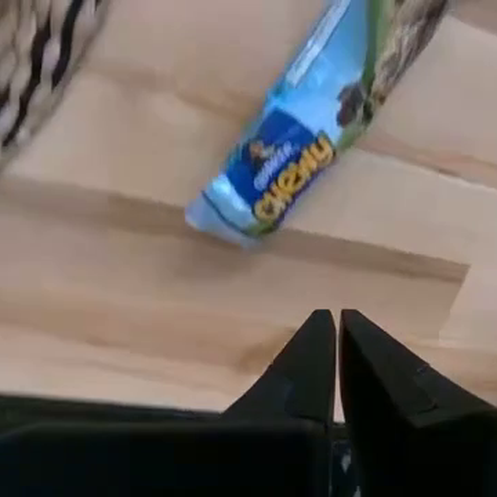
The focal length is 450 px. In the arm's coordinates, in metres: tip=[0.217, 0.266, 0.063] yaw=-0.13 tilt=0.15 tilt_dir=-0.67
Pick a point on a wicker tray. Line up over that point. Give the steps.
Wicker tray: at (6, 68)
Going straight down, the gripper lands at: (293, 212)
Error right in the picture ~ -0.092 m
Error up in the picture ~ 0.056 m
Picture right, in the arm's axes = (cos(yaw), sin(yaw)) = (cos(-0.13), sin(-0.13)) = (0.992, -0.130)
Picture up, in the arm's axes = (-sin(yaw), cos(yaw)) = (0.130, 0.992)
Move = error right * picture right + error up * picture up = -0.092 * (0.992, -0.130) + 0.056 * (0.130, 0.992) = (-0.084, 0.068) m
Target = tip + move = (0.217, 0.266) + (-0.084, 0.068) = (0.133, 0.334) m
Distance to move = sqrt((-0.084)**2 + 0.068**2) = 0.108 m
Lined up to begin with (within 0.02 m)? 0.108 >= 0.02, so no
